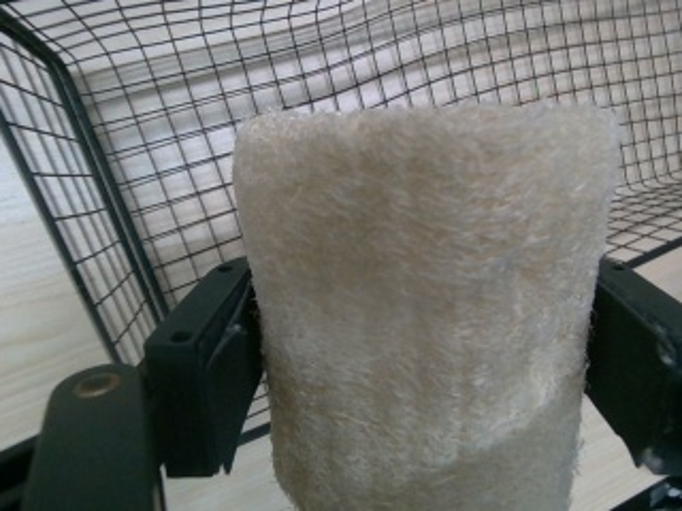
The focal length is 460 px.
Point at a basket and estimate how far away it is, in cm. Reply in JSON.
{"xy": [124, 84], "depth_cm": 19.6}
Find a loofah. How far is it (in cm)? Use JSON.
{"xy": [423, 213], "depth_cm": 6.2}
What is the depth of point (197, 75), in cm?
20.5
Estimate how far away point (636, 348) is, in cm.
7.3
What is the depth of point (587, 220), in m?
0.069
